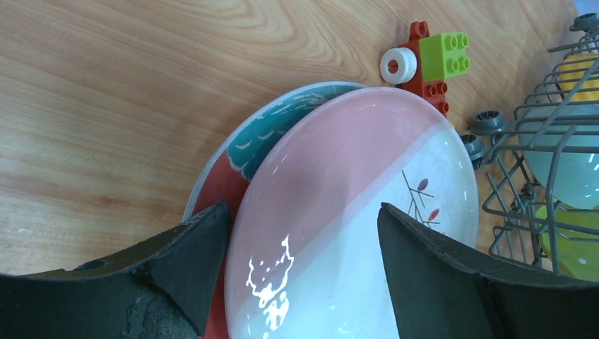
- I need the approach-axis distance from the fingertips to the pink plate at pixel x=373, y=151. In inches, please. Roughly is fine. Say it as you would aloud.
- Two inches.
- Say whether the pink plate at pixel x=373, y=151 is left of the gripper. (yes/no)
- No.
